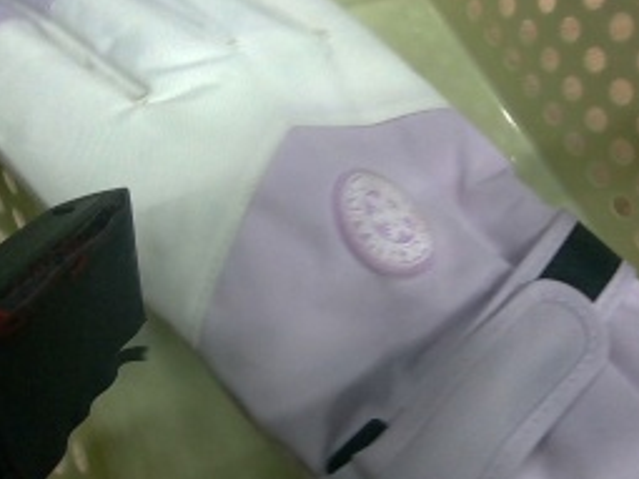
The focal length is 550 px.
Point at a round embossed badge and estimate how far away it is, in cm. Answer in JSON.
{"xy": [384, 221], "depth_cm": 13.4}
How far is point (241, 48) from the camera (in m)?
0.148
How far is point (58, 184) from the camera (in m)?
0.132
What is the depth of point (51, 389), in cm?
6.3
